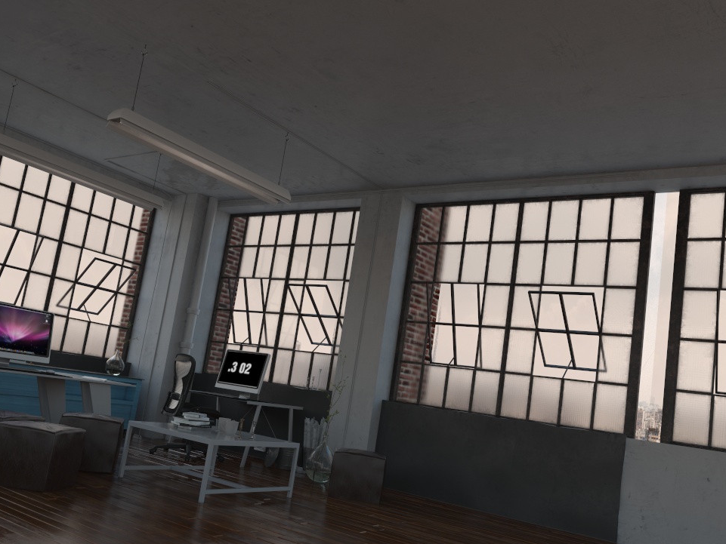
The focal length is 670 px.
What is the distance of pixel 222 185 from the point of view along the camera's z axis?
8.48m

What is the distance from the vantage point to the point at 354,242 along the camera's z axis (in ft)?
26.8

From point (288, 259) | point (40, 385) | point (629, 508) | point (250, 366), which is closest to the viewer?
point (629, 508)

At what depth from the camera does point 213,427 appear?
5.88 meters

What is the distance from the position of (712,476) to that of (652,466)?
0.45 meters

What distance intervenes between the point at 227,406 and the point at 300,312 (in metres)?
1.55

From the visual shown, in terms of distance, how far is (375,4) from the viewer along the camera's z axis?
13.6 ft

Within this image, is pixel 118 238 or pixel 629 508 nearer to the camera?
pixel 629 508

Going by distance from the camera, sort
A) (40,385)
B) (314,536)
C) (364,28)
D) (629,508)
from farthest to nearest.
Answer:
(40,385)
(629,508)
(364,28)
(314,536)

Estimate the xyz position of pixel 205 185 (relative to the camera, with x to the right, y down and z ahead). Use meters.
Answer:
(-2.01, -1.10, 8.62)

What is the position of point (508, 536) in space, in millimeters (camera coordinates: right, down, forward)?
(1128, 2063, 5144)

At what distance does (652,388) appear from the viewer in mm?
30123

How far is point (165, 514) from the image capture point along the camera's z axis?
413cm

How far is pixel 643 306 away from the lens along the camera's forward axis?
607cm

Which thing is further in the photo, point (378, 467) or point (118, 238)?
point (118, 238)

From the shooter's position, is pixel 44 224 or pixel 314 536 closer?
pixel 314 536

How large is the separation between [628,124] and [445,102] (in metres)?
1.42

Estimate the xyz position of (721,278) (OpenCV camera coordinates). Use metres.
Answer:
(3.08, 0.05, 5.78)

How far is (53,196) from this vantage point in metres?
8.26

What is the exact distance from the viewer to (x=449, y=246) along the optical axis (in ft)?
24.3

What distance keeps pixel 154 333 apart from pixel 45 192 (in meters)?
2.20

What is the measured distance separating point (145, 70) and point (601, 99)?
11.8 feet

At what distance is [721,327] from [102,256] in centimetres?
3623
